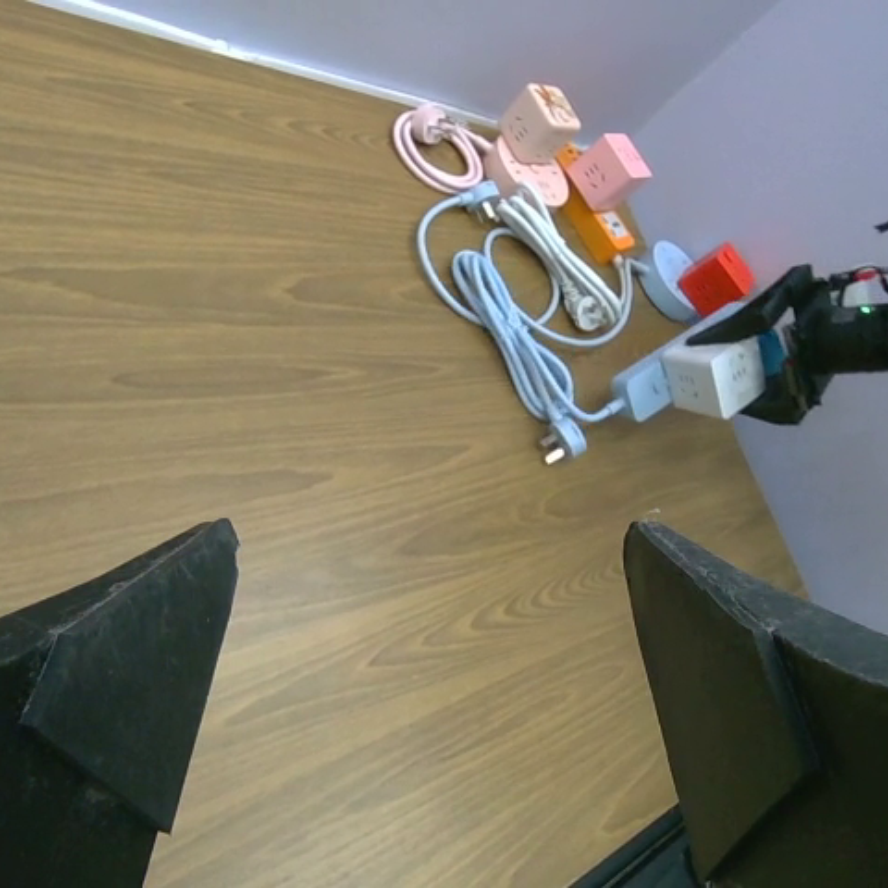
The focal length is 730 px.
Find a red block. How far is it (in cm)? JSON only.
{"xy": [718, 278], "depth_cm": 84.1}
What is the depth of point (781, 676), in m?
0.08
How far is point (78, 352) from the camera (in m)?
0.43
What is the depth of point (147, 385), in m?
0.45
